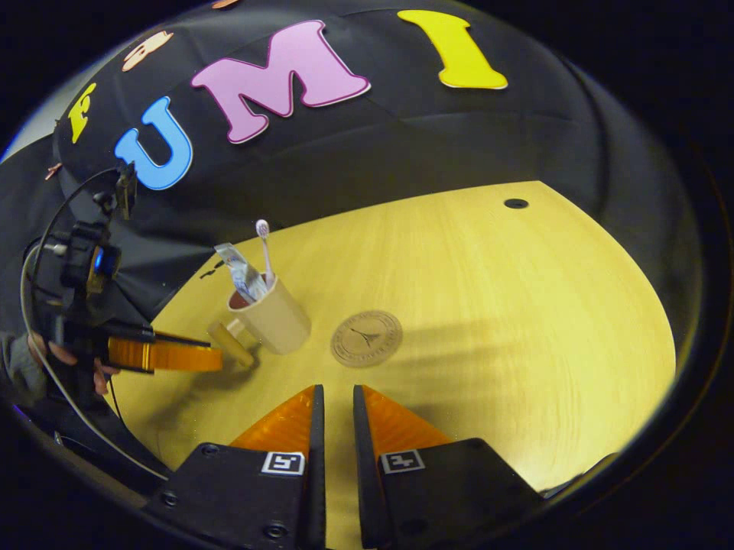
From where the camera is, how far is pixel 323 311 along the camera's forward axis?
356 mm

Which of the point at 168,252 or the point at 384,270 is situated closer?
the point at 384,270

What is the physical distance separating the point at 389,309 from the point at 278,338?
0.489ft

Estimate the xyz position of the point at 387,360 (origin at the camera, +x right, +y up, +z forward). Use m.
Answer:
(0.024, -0.103, 0.247)

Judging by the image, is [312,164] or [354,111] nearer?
[354,111]

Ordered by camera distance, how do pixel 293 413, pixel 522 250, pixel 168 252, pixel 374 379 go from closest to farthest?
pixel 293 413
pixel 374 379
pixel 522 250
pixel 168 252

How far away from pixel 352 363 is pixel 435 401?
10.6 cm

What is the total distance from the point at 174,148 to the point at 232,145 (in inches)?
7.35

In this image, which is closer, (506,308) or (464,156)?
(506,308)

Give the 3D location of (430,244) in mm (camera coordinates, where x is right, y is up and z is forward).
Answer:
(111, 60, 411)

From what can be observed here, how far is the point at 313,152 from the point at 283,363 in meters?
0.518

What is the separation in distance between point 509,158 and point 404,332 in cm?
56.2

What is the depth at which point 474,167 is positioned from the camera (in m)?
0.518

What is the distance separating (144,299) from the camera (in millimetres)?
723

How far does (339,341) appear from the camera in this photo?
0.292 m

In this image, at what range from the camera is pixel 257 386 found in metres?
0.260

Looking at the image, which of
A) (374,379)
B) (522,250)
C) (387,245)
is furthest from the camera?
(387,245)

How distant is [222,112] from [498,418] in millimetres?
760

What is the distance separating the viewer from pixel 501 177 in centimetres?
52.4

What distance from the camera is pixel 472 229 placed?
40.6 cm

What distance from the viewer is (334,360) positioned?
0.268 metres

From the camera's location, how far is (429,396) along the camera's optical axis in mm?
194

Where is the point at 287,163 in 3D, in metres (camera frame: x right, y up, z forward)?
(-0.184, 0.318, 0.527)
